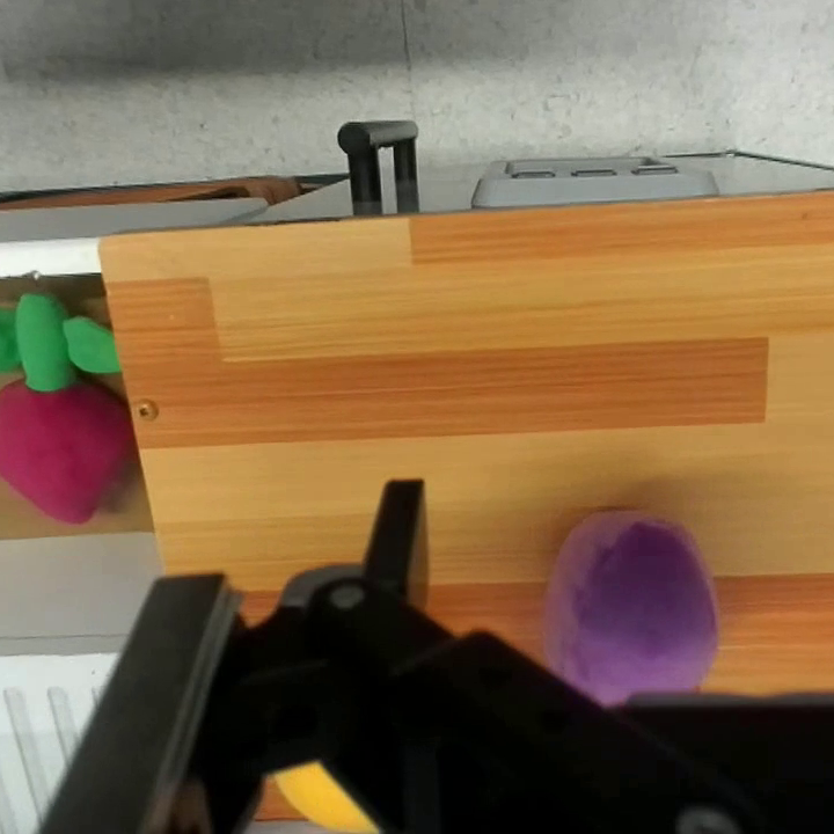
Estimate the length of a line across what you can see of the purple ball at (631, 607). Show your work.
Physical size ≈ 5.9 cm
Opposite edges: (543, 607), (717, 607)
Size in the image = 717 - 543 = 174 px
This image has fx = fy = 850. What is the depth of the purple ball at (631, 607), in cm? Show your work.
Depth = focal length * physical size / size in the image = 850 * 5.9 / 174 = 28.8 cm
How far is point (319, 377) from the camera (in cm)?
30.0
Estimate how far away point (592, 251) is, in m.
0.283
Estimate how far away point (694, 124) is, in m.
0.819
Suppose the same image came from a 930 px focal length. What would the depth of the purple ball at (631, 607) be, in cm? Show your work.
Depth = focal length * physical size / size in the image = 930 * 5.9 / 174 = 31.5 cm
